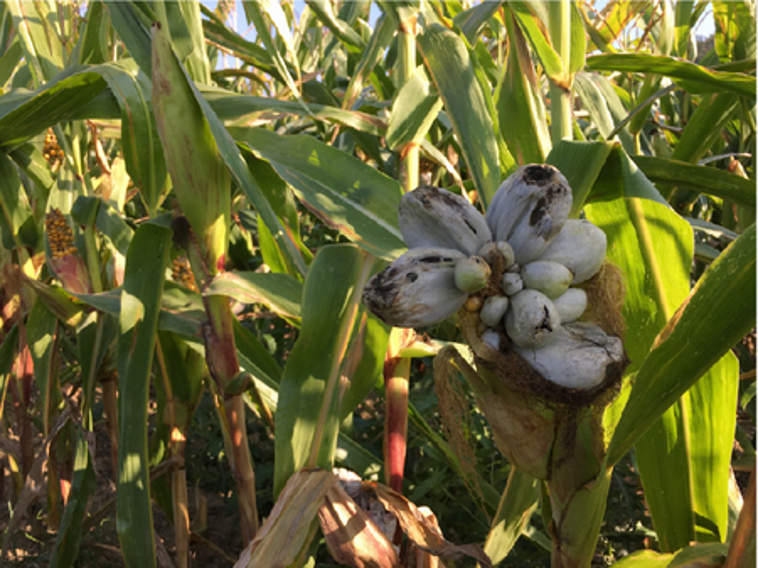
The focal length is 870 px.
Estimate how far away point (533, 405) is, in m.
0.499
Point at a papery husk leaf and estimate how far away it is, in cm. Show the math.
Position in the image: (423, 526)
Edge pixels: (362, 484), (491, 565)
Apparent size = sqrt((491 - 362)**2 + (565 - 484)**2) = 152 px
True size ~ 11.3 cm
Depth = focal length * true size / apparent size = 870 * 11.3 / 152 = 64.7 cm
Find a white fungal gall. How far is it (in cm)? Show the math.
Position in the image: (575, 356)
Edge pixels: (521, 356), (622, 351)
Apparent size = sqrt((622 - 521)**2 + (356 - 351)**2) = 101 px
True size ~ 5.3 cm
Depth = focal length * true size / apparent size = 870 * 5.3 / 101 = 45.7 cm
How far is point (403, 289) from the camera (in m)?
0.450
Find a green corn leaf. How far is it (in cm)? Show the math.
Position in the image: (699, 401)
Edge pixels: (622, 179), (706, 536)
Apparent size = sqrt((706 - 622)**2 + (536 - 179)**2) = 367 px
True size ~ 26.0 cm
Depth = focal length * true size / apparent size = 870 * 26.0 / 367 = 61.6 cm
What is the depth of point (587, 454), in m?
0.528
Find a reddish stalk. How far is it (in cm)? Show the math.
Position in the image: (231, 408)
Edge pixels: (213, 297), (251, 538)
Apparent size = sqrt((251 - 213)**2 + (538 - 297)**2) = 244 px
True size ~ 20.0 cm
Depth = focal length * true size / apparent size = 870 * 20.0 / 244 = 71.3 cm
